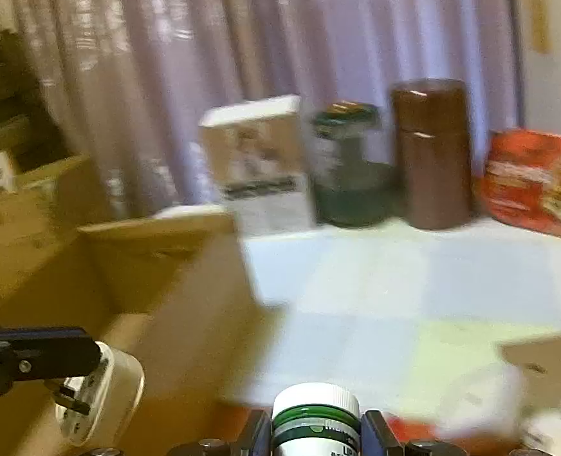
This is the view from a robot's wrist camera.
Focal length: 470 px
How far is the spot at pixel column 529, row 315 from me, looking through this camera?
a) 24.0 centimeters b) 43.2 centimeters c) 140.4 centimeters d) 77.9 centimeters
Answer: b) 43.2 centimeters
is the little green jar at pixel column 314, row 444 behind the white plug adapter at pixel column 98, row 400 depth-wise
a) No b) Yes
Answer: a) No
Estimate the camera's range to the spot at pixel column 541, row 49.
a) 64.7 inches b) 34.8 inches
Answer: b) 34.8 inches
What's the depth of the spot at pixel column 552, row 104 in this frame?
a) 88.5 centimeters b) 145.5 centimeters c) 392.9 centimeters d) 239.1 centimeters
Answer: a) 88.5 centimeters
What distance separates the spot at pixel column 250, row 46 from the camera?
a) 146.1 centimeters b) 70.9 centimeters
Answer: a) 146.1 centimeters
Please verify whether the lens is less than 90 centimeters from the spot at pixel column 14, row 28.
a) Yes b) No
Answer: b) No
